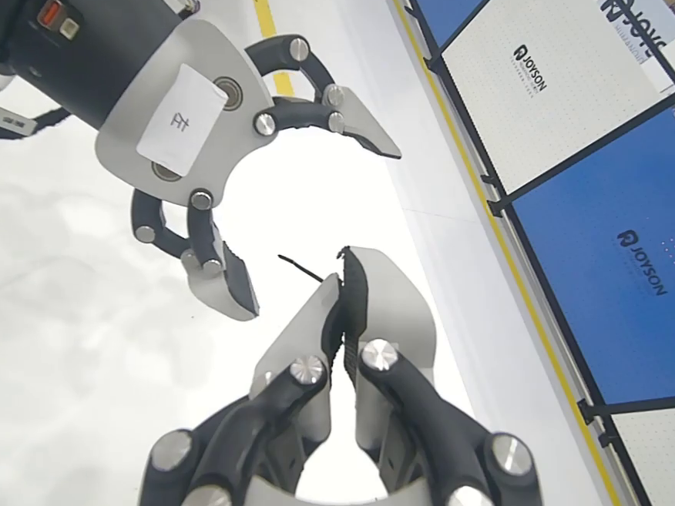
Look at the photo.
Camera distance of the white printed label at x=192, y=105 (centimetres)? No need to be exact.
It's 14 centimetres away.
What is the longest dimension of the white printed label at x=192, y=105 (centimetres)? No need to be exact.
Best guess, 4 centimetres.
